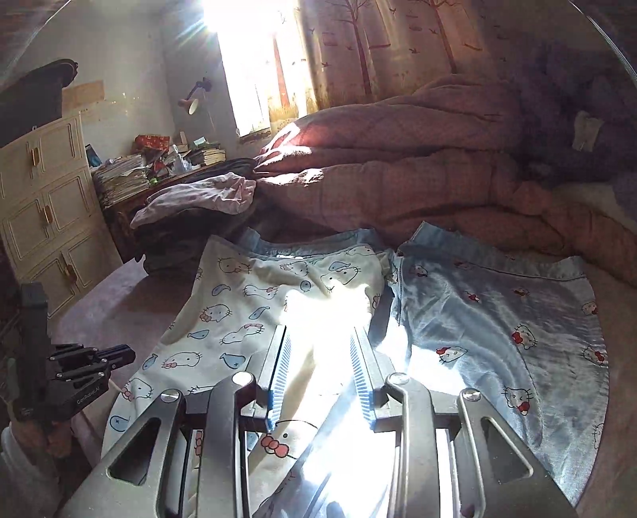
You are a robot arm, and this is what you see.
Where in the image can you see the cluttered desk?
<159, 167>
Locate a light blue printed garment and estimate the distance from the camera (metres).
<497, 326>, 0.18 meters
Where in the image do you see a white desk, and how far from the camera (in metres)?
This image doesn't seem to have a white desk in it.
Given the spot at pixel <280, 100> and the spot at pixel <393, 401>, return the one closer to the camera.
The spot at pixel <393, 401>
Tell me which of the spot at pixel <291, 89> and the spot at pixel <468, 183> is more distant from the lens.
The spot at pixel <291, 89>
